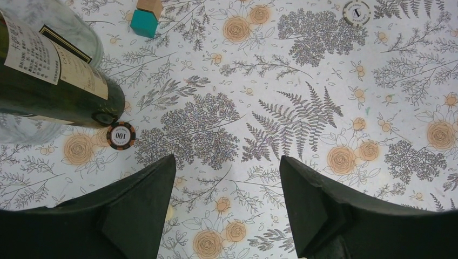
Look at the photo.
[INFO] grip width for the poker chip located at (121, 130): 4.0cm
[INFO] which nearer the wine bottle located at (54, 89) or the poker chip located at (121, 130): the wine bottle
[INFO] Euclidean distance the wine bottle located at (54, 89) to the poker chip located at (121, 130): 13.1cm
